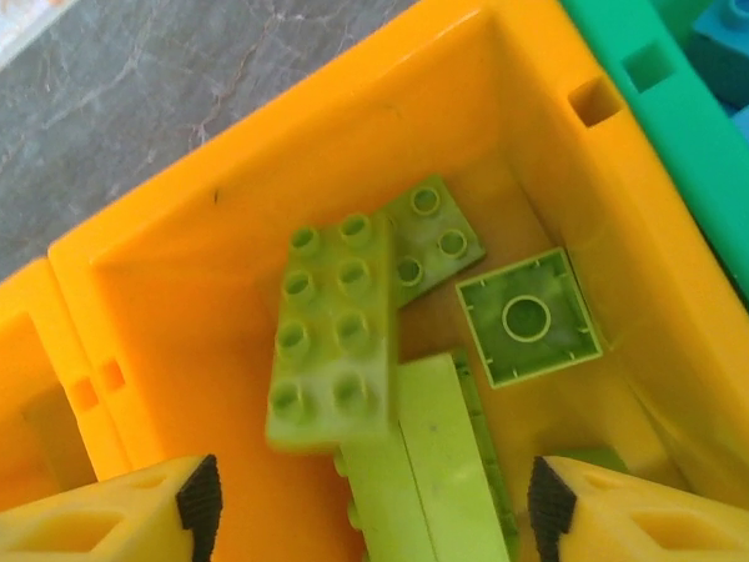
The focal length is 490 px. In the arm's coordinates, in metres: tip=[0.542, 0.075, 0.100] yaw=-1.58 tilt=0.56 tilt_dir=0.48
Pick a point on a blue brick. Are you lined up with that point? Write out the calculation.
Blue brick: pixel (730, 38)
Going straight down, the gripper lands at: (416, 431)
Gap right in the image ≈ 0.074 m
Gap up in the image ≈ 0.094 m
Image right, in the arm's axes = (cos(yaw), sin(yaw)) = (cos(-1.58), sin(-1.58)) = (-0.009, -1.000)
Image up, in the arm's axes = (-sin(yaw), cos(yaw)) = (1.000, -0.009)
Move = gap right · image right + gap up · image up = 0.074 · (-0.009, -1.000) + 0.094 · (1.000, -0.009) = (0.093, -0.075) m
Target = tip + move = (0.542, 0.075) + (0.093, -0.075) = (0.635, 0.000) m
Distance to move = √(0.093² + (-0.075)²) = 0.119 m
Lined up (within 0.02 m)? 0.119 ≥ 0.02, so no
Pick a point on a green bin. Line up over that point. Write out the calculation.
Green bin: pixel (668, 138)
Going straight down, the gripper lands at: (416, 431)
Gap right in the image ≈ 0.051 m
Gap up in the image ≈ 0.060 m
Image right, in the arm's axes = (cos(yaw), sin(yaw)) = (cos(-1.58), sin(-1.58)) = (-0.009, -1.000)
Image up, in the arm's axes = (-sin(yaw), cos(yaw)) = (1.000, -0.009)
Move = gap right · image right + gap up · image up = 0.051 · (-0.009, -1.000) + 0.060 · (1.000, -0.009) = (0.060, -0.052) m
Target = tip + move = (0.542, 0.075) + (0.060, -0.052) = (0.602, 0.023) m
Distance to move = √(0.060² + (-0.052)²) = 0.079 m
Lined up to begin with (within 0.02 m)? 0.079 ≥ 0.02, so no
